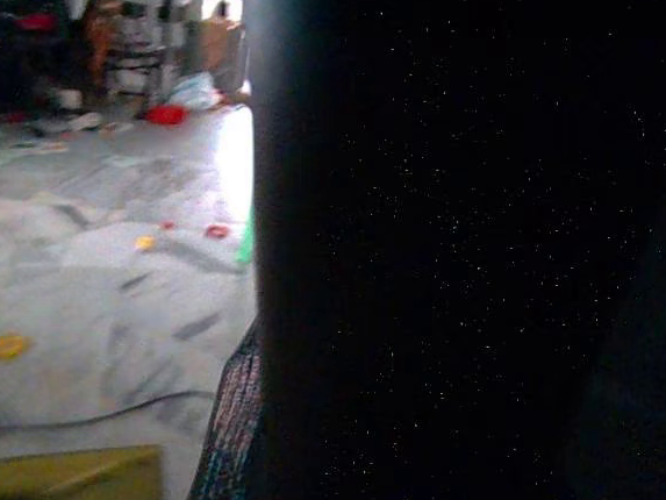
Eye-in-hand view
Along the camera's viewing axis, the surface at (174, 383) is 39.8 inches out.
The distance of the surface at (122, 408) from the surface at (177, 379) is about 4.8 inches.
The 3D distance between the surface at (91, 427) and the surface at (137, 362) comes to 6.8 inches.
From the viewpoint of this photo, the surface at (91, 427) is 35.1 inches away.
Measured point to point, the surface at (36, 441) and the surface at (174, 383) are 10.3 inches apart.
